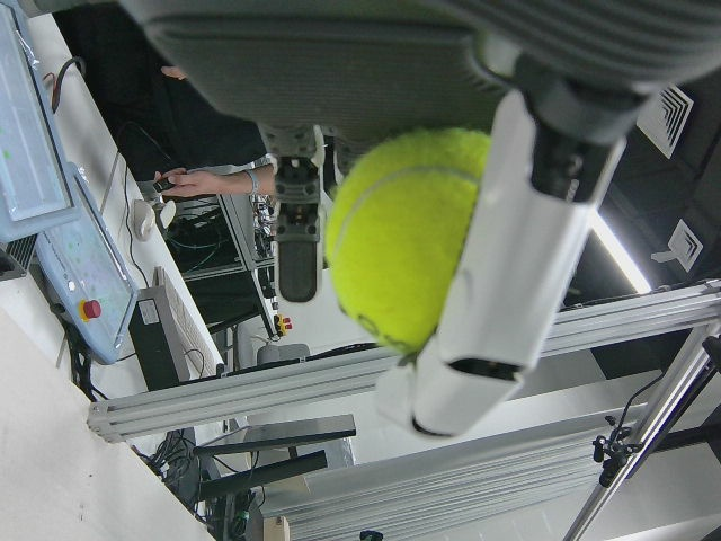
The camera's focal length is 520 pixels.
(1) How far away from the viewer does the ball near <412, 230> sit (centimeters)? Reply in plain English.
Solution: The z-distance from the camera to the ball near <412, 230> is 12.9 cm.
(2) How far away from the viewer does the surface at <459, 400> sit (centimeters)? Reply in plain English.
Solution: The z-distance from the camera to the surface at <459, 400> is 13.0 cm.
(3) How far away from the viewer does the surface at <655, 28> sit (centimeters)? Reply in plain English.
Solution: The z-distance from the camera to the surface at <655, 28> is 6.5 cm.
(4) How far away from the viewer does the surface at <69, 497> sit (centimeters)? Reply in plain English.
Solution: The z-distance from the camera to the surface at <69, 497> is 61.1 cm.
(5) How far away from the viewer does the surface at <668, 295> sit (centimeters)? Reply in plain English.
Solution: The z-distance from the camera to the surface at <668, 295> is 74.4 cm.
(6) How far away from the viewer does the surface at <112, 184> sit (centimeters)? Reply in plain English.
Solution: The z-distance from the camera to the surface at <112, 184> is 115.1 cm.
(7) What's the distance between the ball near <412, 230> and the surface at <655, 28> (centimeters)? Reply in plain English.
Solution: The distance from the ball near <412, 230> to the surface at <655, 28> is 7.1 cm.
(8) Tell me how far into the scene the surface at <6, 205> sits, measured from the camera. In centimeters, please. Reply in plain English.
Solution: The camera sees the surface at <6, 205> at a depth of 57.8 cm.
